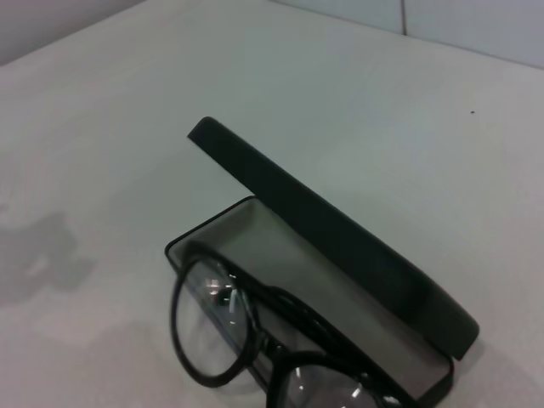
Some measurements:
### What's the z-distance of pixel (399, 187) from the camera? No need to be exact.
~0.33m

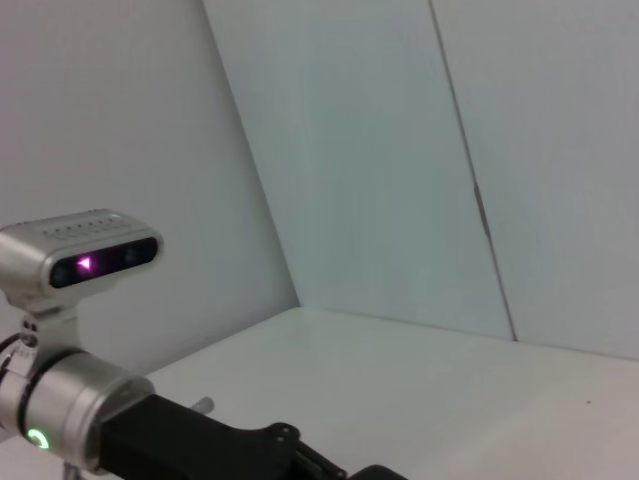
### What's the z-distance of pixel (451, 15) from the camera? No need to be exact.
~0.58m

